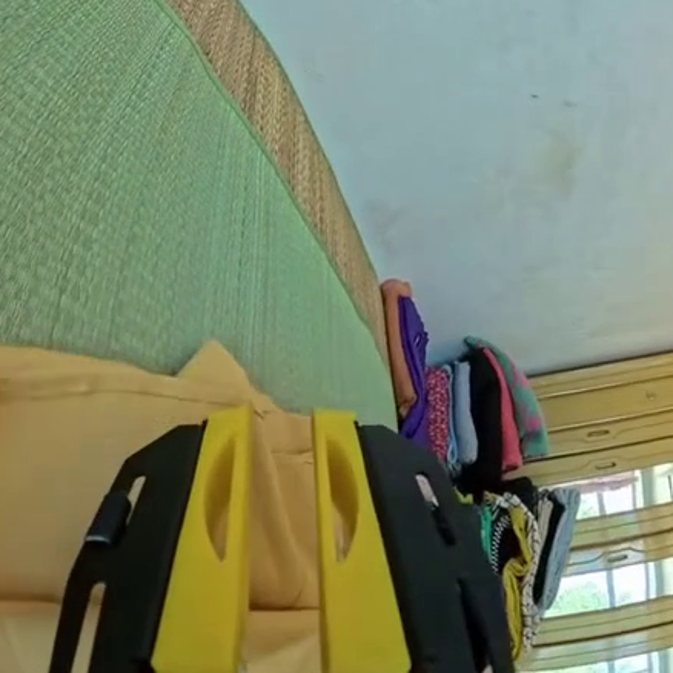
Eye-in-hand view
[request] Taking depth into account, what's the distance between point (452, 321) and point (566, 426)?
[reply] 1.00 meters
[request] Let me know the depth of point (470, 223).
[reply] 1.26 meters
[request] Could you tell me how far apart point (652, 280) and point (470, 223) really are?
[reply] 0.93 meters
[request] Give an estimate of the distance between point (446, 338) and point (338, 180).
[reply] 1.03 meters
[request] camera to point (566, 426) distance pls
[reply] 2.16 meters
